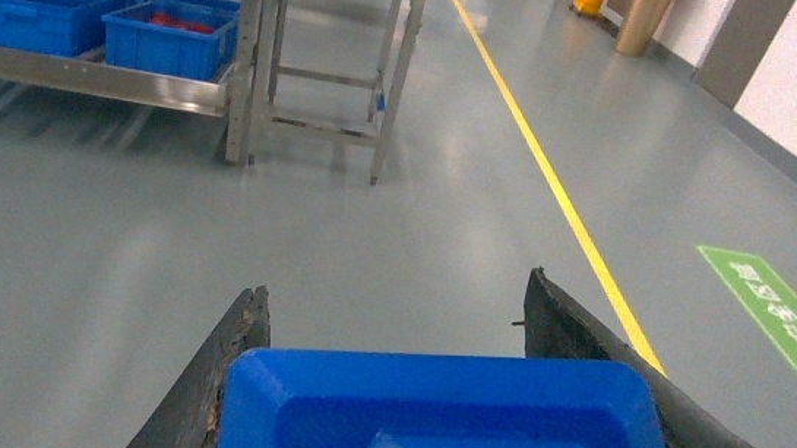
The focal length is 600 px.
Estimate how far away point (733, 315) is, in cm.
194.1
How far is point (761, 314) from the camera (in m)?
1.979
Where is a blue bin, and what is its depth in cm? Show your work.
Position in the image: (326, 432)
Endpoints: (220, 431), (660, 431)
Apparent size = 660 - 220 = 440 px
Physical size ≈ 4.7 cm
Distance from the camera = focal length · physical size / apparent size = 600 · 4.7 / 440 = 6.4 cm
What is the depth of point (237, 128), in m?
2.094
